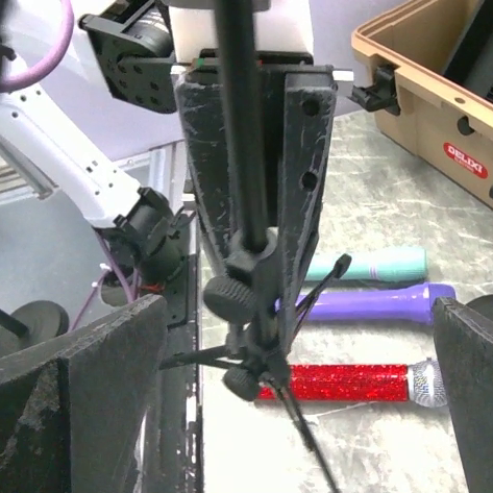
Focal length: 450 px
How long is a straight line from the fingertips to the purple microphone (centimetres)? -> 39.4
